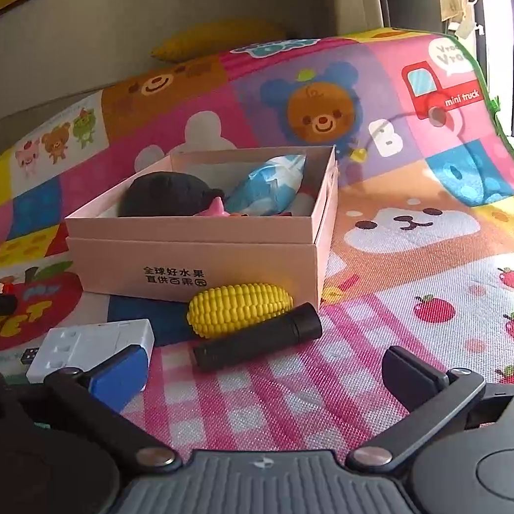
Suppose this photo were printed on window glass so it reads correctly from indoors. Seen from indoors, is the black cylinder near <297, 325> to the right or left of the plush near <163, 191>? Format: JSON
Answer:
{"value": "right"}
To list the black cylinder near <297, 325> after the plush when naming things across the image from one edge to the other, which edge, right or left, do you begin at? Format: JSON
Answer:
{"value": "left"}
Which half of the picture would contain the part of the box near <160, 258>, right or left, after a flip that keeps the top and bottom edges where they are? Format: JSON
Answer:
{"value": "right"}
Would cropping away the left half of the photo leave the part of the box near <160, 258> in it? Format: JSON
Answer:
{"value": "no"}
